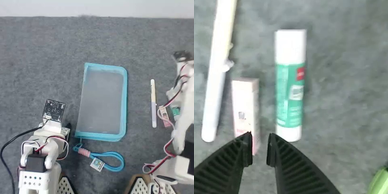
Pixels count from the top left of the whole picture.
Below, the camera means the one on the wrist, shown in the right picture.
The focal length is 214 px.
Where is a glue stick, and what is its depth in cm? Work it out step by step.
Position in the image: (290, 84)
Edges: (275, 85), (303, 85)
Apparent size = 303 − 275 = 28 px
Actual size ≈ 2.0 cm
Depth = focal length × actual size ÷ apparent size = 214 × 2.0 ÷ 28 = 15.3 cm
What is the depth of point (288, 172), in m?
0.10
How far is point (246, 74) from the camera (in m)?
0.17
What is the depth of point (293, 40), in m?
0.14
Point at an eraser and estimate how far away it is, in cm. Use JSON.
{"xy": [245, 108], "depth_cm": 15.9}
